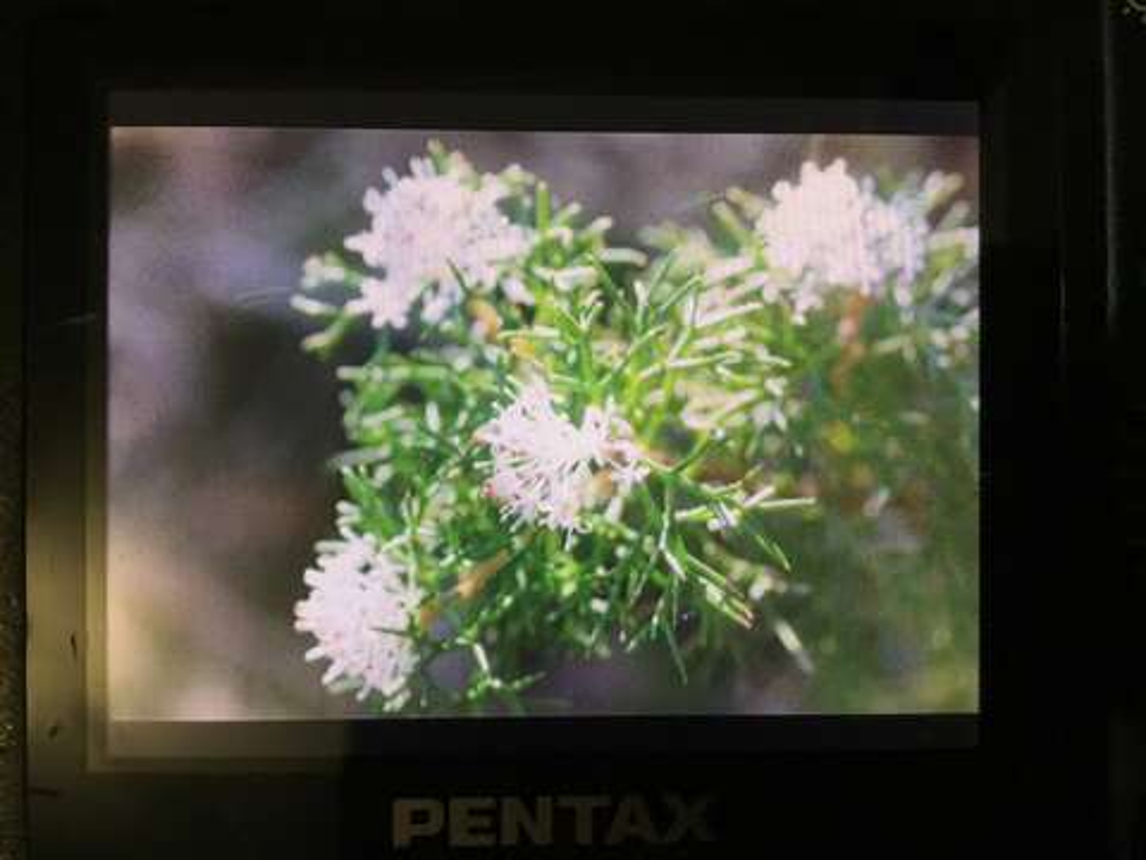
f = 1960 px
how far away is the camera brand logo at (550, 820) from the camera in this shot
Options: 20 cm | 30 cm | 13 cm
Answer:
13 cm
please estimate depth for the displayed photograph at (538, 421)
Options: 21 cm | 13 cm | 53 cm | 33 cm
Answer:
13 cm
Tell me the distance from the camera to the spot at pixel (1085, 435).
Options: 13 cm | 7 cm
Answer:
13 cm
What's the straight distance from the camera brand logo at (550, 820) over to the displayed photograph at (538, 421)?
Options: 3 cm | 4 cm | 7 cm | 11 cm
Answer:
3 cm
